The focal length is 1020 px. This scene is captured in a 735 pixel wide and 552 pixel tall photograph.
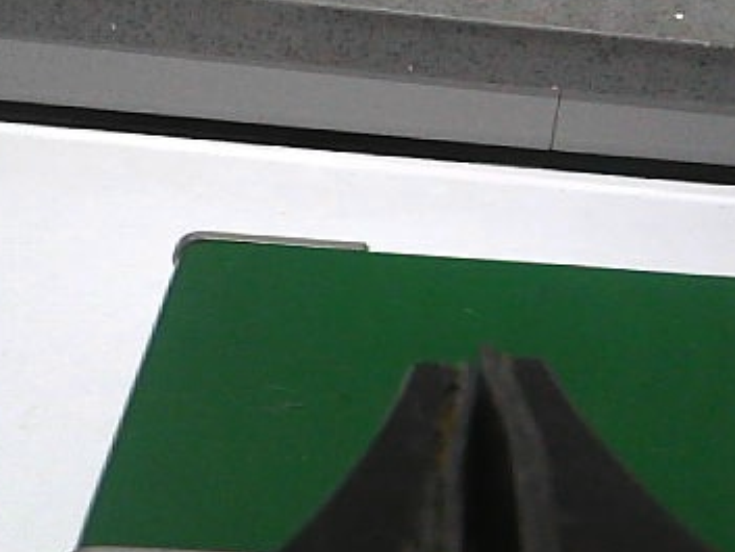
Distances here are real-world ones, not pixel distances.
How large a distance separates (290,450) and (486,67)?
0.297 m

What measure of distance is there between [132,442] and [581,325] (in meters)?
0.174

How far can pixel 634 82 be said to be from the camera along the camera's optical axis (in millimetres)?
569

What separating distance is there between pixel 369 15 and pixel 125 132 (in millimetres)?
169

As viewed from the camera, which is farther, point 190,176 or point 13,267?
point 190,176

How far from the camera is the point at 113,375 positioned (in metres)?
0.470

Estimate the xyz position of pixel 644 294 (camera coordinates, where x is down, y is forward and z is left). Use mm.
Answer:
(8, 422, -116)

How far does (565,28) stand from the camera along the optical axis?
1.812 ft

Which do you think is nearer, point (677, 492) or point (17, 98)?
point (677, 492)

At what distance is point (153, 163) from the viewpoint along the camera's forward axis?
0.600m

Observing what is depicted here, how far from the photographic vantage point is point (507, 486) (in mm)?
97

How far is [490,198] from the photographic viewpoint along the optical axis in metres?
0.589

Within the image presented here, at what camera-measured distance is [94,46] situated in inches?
23.36

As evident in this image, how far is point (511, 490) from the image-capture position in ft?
0.302

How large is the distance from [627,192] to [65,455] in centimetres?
34.3

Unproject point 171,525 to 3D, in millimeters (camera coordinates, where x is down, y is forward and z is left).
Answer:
(76, 329, 59)

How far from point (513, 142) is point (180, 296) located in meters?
0.274

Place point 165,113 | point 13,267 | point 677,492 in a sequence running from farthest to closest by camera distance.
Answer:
point 165,113, point 13,267, point 677,492

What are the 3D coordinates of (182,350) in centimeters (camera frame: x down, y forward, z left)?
(2.7, 38.8, 6.7)

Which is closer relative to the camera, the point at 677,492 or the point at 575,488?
the point at 575,488

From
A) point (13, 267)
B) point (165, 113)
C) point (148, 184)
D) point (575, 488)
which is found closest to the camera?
point (575, 488)

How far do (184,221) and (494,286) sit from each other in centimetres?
20.5

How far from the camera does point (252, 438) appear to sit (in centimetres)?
35.7
